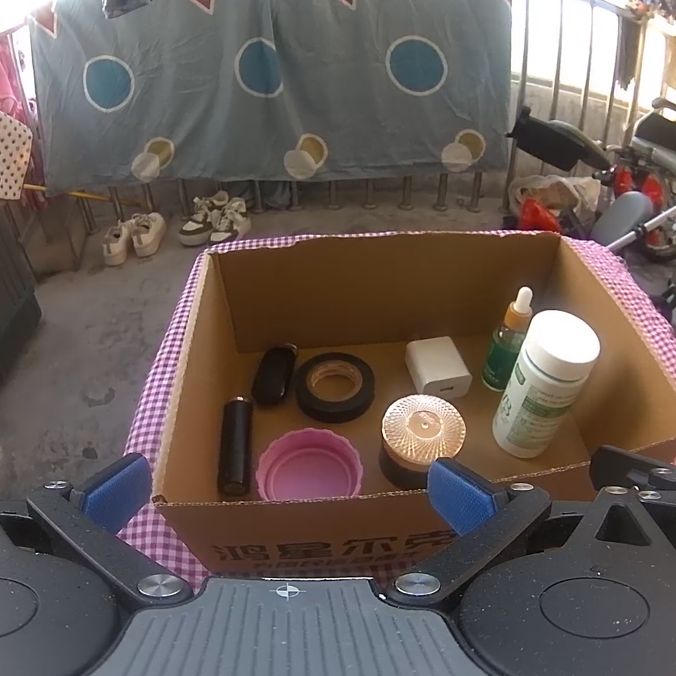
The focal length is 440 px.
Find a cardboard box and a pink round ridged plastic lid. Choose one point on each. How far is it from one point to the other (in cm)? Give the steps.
Cardboard box: at (363, 295), depth: about 35.1 cm
Pink round ridged plastic lid: at (312, 462), depth: about 29.4 cm
Difference across the image: about 13.1 cm
Depth difference = 35.1 - 29.4 = 5.7 cm
Total distance = sqrt(difference across the image^2 + depth difference^2) = sqrt(13.1^2 + 5.7^2) = 14.3 cm
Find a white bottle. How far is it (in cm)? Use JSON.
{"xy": [560, 350], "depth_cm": 22.1}
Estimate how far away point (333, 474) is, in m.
0.287
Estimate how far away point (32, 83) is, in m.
1.160
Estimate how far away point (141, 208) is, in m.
1.585
